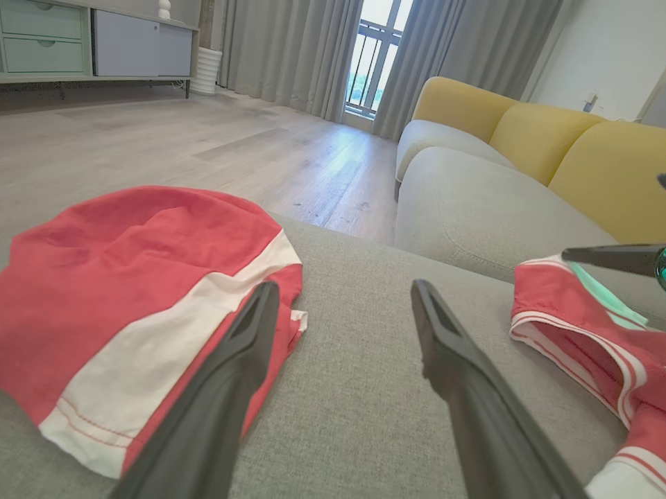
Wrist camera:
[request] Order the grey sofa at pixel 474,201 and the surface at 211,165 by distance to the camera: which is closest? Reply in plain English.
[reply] The grey sofa at pixel 474,201 sits closer.
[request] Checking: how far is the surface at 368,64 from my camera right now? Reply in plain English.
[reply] Looks like 345 cm.
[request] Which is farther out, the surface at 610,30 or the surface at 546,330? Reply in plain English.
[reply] I think the surface at 610,30.
